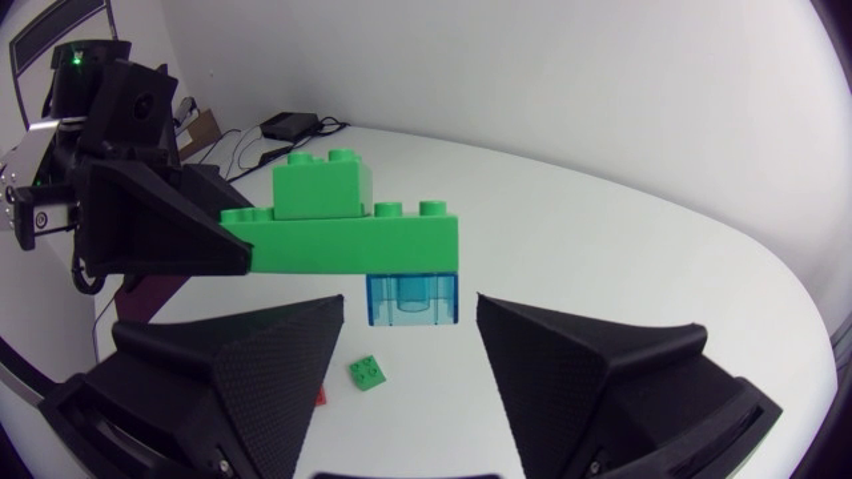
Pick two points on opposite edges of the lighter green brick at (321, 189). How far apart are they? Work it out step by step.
True size ≈ 2.0 cm
Opposite edges: (320, 158), (323, 219)
Apparent size = sqrt((323 - 320)^2 + (219 - 158)^2) = 61 px
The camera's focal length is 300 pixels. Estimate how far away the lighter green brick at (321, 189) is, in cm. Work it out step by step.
Depth = focal length * true size / apparent size = 300 * 2.0 / 61 = 9.8 cm
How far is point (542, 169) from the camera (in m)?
0.585
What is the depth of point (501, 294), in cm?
38.4
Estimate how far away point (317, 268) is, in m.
0.100
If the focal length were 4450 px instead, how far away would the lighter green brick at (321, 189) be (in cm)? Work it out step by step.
Depth = focal length * true size / apparent size = 4450 * 2.0 / 61 = 145.9 cm
